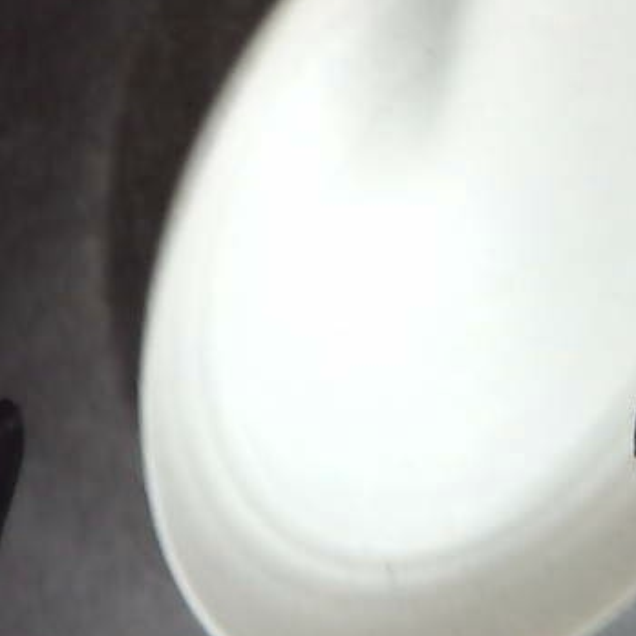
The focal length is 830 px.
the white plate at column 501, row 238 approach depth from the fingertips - 8.1 cm
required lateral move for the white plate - right
